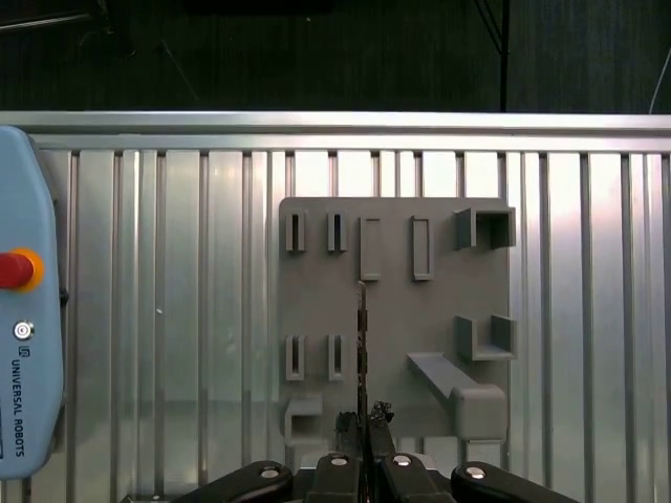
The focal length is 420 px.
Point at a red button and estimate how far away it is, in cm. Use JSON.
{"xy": [15, 270], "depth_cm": 32.1}
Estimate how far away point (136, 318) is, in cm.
37.5
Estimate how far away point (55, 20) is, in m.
1.059
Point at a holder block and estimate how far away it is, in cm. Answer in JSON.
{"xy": [398, 315], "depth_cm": 37.3}
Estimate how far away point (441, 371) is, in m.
0.317
